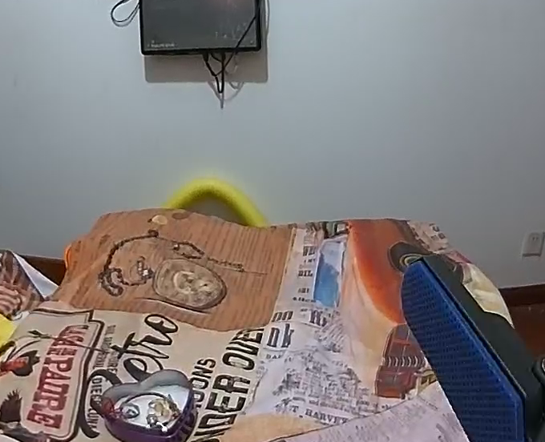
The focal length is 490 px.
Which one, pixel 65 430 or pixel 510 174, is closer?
pixel 65 430

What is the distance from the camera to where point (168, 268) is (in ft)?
2.907

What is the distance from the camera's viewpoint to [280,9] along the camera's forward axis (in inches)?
59.13

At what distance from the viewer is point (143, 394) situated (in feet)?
1.718

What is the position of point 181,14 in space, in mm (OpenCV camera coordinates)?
(-280, -649, 1450)

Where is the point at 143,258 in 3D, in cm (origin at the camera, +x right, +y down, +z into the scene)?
(-23.4, 7.2, 89.0)

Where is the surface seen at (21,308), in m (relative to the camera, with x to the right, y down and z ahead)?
(-0.606, 0.241, 1.107)

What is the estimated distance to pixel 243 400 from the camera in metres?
0.558

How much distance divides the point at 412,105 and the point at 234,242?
34.87 inches

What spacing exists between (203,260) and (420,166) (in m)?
0.980

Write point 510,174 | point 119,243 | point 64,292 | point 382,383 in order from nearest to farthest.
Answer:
point 382,383 → point 64,292 → point 119,243 → point 510,174

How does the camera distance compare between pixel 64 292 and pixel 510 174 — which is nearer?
pixel 64 292

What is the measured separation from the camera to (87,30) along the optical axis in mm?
1548

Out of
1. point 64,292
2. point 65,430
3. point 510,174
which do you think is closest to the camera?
point 65,430

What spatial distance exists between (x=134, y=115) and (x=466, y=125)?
3.806 feet

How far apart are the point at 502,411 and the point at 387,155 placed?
1.618m

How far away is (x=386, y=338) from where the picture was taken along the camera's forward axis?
762 millimetres

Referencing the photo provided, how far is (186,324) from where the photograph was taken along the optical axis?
735mm

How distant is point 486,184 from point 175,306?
4.246 feet

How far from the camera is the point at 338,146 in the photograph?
1.646 m

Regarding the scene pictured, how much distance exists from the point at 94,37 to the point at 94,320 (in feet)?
3.925

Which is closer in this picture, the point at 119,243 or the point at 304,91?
the point at 119,243

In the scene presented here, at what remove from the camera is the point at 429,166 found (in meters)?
1.655
